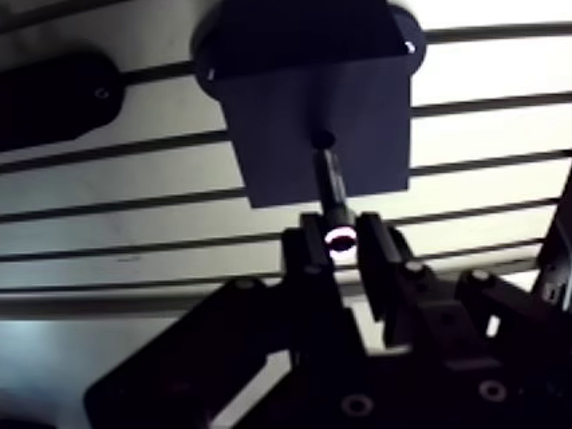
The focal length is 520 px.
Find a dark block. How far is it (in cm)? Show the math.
Position in the image: (300, 74)
Edge pixels: (219, 103), (409, 80)
Size in pixels = √((409 - 219)² + (103 - 80)²) = 191 px
True size ≈ 7.3 cm
Distance = focal length × true size / size in pixels = 520 × 7.3 / 191 = 19.9 cm
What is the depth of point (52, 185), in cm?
33.6
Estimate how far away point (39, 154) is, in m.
0.315
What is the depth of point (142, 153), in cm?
31.4
